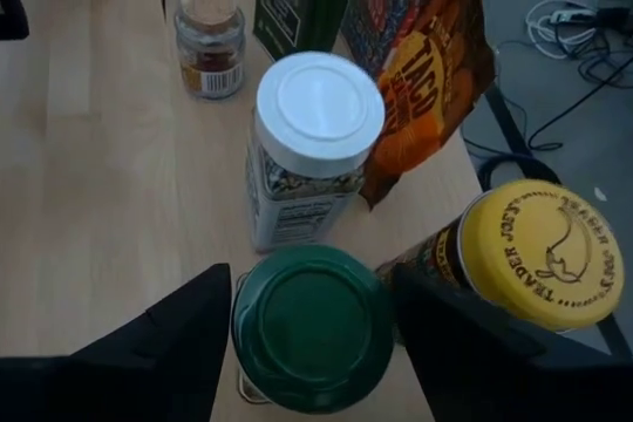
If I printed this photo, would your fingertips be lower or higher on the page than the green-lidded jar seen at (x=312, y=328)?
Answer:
higher
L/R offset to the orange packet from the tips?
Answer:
57 mm right
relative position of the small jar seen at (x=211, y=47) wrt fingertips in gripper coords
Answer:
48 mm left, 67 mm up, 135 mm forward
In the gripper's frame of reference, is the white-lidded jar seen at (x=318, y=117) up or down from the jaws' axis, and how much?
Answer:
40 mm up
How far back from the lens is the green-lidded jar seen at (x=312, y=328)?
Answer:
81 mm
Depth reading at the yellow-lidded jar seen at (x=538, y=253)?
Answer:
117 mm
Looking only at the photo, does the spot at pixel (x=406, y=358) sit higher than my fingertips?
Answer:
no
